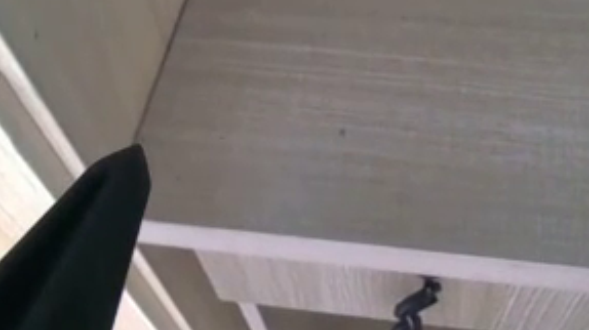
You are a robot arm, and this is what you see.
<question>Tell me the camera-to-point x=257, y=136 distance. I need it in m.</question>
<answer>0.371 m</answer>
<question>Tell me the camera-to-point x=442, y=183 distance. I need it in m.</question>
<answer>0.344 m</answer>
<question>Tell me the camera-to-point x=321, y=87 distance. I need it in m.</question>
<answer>0.386 m</answer>
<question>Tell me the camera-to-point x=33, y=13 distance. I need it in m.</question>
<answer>0.269 m</answer>
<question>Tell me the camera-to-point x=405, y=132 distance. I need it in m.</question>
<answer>0.364 m</answer>
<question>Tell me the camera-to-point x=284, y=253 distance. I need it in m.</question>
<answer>0.350 m</answer>
